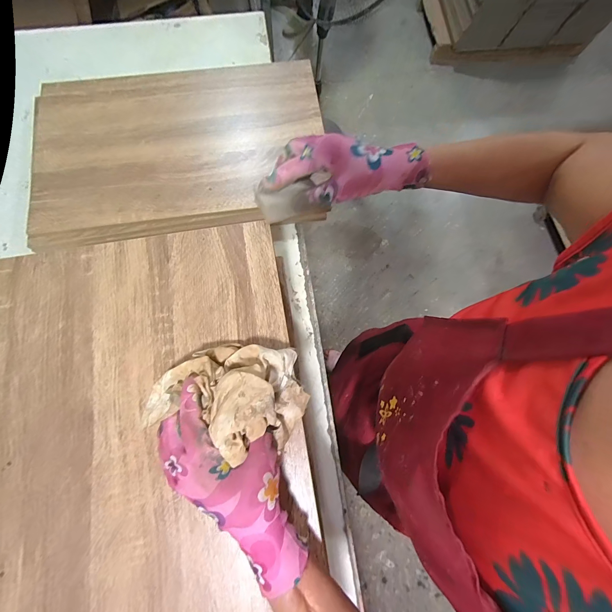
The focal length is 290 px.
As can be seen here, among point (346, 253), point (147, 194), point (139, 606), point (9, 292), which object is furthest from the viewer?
point (346, 253)

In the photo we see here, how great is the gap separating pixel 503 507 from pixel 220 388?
0.223 m

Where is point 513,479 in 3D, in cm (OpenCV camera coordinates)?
(12.4, 10.3, 17.4)

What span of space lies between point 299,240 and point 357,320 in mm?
925

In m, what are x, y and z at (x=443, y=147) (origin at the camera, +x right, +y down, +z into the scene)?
(0.150, -0.173, 0.319)

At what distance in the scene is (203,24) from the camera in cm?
73.0

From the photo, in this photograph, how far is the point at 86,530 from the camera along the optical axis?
283 mm

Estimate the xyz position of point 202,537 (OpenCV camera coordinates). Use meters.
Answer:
(-0.101, 0.227, 0.286)

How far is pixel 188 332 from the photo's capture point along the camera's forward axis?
1.099 feet

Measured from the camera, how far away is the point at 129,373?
0.323 metres

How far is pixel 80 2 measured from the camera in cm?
120.4

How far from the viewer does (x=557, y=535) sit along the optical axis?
0.486 feet

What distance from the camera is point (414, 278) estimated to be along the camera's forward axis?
1509mm

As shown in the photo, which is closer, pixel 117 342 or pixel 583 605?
pixel 583 605

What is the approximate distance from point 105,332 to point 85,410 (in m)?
0.084

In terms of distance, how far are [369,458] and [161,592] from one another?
28.1cm

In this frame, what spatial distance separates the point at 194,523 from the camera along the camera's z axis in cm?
29.0

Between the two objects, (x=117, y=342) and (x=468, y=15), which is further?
(x=468, y=15)

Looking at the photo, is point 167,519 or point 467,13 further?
point 467,13

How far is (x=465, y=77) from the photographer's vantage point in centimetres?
186.4

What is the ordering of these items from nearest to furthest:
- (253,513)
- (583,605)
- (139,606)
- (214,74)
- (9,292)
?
(583,605), (253,513), (139,606), (9,292), (214,74)

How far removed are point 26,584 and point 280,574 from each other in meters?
0.244

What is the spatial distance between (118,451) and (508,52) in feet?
8.904
